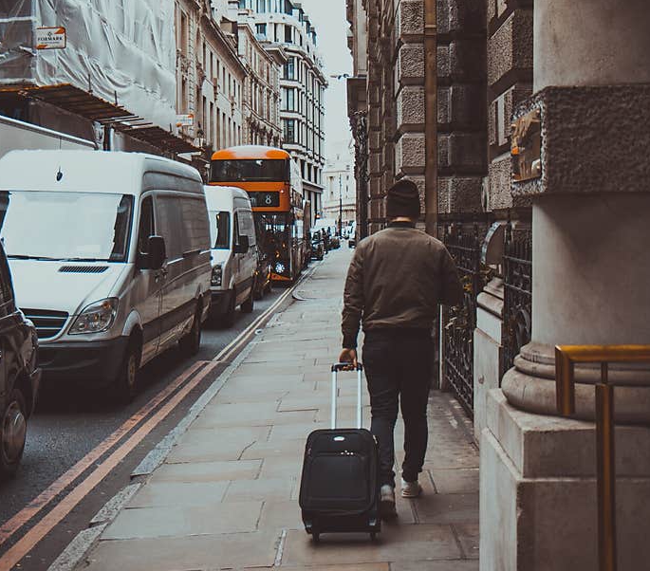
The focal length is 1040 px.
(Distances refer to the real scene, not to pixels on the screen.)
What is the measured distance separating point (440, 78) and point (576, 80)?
7.83 m

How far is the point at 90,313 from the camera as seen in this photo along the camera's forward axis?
9.59 m

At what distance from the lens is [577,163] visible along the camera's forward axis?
358 cm

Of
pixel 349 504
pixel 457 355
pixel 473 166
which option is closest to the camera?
pixel 349 504

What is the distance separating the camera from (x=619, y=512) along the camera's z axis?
3488 millimetres

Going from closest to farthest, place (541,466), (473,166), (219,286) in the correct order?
(541,466)
(473,166)
(219,286)

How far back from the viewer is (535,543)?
3487 millimetres

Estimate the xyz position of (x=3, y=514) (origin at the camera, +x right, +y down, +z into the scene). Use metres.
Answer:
(-2.00, 1.42, 6.37)

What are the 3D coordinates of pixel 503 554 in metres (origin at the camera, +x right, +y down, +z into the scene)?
(0.63, 0.95, 3.69)

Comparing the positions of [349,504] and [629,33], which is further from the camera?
[349,504]

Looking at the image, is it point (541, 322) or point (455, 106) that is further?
point (455, 106)

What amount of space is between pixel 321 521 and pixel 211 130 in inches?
2078

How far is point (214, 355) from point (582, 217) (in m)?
11.3

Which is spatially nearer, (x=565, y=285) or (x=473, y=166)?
(x=565, y=285)

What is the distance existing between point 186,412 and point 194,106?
4258 cm

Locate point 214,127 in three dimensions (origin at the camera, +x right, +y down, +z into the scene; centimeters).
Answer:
(-616, -884, 5808)

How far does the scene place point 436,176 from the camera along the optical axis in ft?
36.1

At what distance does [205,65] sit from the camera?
5480 cm

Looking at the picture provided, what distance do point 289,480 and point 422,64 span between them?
19.8ft

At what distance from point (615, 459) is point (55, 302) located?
23.0ft

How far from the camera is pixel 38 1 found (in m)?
25.3

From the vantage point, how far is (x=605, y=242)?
3.64 meters

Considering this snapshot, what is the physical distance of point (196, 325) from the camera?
14596 mm
